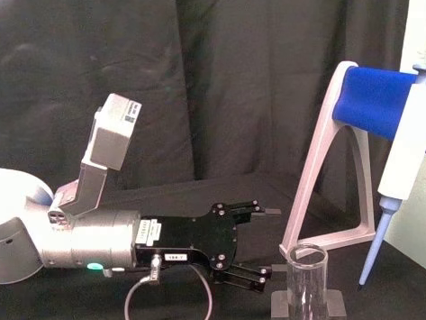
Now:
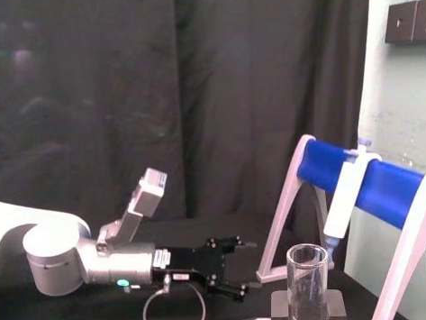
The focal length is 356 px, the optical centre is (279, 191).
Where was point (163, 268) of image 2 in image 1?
[150, 245]
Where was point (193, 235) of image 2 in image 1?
[202, 200]
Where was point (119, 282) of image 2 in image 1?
[89, 266]
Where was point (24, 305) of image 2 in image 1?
out of view
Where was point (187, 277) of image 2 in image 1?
[185, 257]
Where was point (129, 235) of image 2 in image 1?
[94, 199]
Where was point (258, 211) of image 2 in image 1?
[279, 171]
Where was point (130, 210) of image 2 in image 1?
[85, 160]
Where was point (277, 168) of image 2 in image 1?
[301, 119]
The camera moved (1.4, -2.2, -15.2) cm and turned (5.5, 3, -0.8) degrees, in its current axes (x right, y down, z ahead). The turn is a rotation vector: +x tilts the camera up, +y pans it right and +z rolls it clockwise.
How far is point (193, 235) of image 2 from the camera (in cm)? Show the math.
In image 1: (202, 200)
Lens distortion: small
Corrected for the turn = (202, 200) rotated by (-5.5, -3, 0.8) degrees = (181, 233)
Disparity in x = 181 - 193 = -12 px
Pixels from centre = 181 - 279 = -98 px
Depth = (focal length * move right - pixels from centre * move ahead) / disparity = (356 * 1.4 - (-98) * (-15.2)) / (-12) = (498.4 - 1489.6) / (-12) = -991.2 / (-12) = 82.6 cm
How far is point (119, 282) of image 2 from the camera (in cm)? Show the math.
In image 1: (89, 266)
Lens distortion: small
Corrected for the turn = (89, 266) rotated by (-5.5, -3, 0.8) degrees = (58, 302)
Disparity in x = 58 - 119 = -61 px
Pixels from centre = 58 - 279 = -221 px
Depth = (focal length * move right - pixels from centre * move ahead) / disparity = (356 * 1.4 - (-221) * (-15.2)) / (-61) = (498.4 - 3359.2) / (-61) = -2860.8 / (-61) = 46.9 cm
